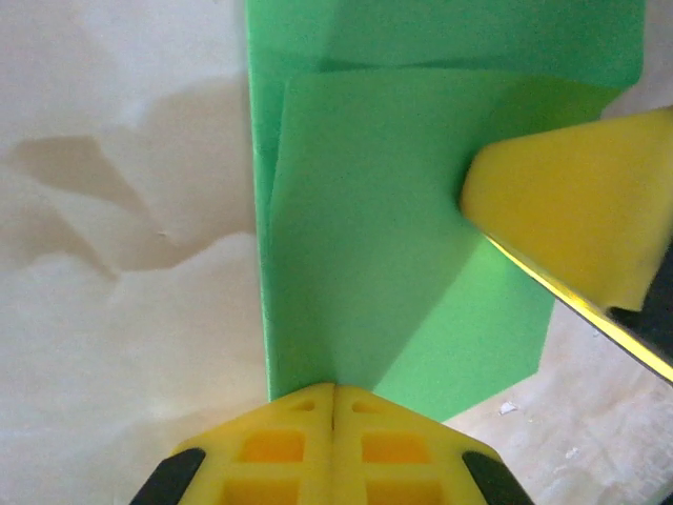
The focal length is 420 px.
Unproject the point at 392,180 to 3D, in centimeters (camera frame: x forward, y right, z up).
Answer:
(8.0, 1.2, 1.5)

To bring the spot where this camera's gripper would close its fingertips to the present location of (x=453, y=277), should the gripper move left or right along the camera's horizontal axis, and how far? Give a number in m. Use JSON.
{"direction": "right", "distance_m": 0.029}

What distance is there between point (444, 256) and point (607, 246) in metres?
0.035

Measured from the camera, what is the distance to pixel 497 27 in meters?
0.080

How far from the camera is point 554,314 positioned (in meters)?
0.135

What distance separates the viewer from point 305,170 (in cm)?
7.0

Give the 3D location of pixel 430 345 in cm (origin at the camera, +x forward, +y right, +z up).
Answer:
(10.5, 2.6, -2.3)

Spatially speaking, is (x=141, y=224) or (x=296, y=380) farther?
(x=296, y=380)

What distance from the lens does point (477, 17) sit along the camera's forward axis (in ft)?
0.251

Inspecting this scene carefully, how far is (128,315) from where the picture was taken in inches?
2.53

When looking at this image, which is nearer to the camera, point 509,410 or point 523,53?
point 523,53

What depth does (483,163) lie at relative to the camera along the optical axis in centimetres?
8.6

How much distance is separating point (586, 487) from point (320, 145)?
0.251 metres

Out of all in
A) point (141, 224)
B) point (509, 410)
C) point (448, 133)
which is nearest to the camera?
point (141, 224)

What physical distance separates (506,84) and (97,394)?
9.7 cm

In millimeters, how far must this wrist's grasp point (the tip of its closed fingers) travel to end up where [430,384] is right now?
31

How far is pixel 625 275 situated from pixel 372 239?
0.138ft

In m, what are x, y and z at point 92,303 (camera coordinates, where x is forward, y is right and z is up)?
(0.061, -0.035, -0.007)

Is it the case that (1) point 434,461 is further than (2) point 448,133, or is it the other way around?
(2) point 448,133

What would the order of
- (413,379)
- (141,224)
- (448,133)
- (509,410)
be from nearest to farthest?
(141,224) < (448,133) < (413,379) < (509,410)

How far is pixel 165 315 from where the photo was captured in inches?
2.66

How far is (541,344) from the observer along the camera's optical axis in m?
0.136

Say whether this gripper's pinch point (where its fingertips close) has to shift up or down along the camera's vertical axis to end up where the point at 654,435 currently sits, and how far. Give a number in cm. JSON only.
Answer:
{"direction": "down", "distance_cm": 7.8}

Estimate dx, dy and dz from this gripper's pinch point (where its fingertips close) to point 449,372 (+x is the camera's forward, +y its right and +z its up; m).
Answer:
(0.020, 0.032, 0.002)

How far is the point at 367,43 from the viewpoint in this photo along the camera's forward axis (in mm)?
67

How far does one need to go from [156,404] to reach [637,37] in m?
0.138

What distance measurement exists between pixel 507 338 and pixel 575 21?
83 millimetres
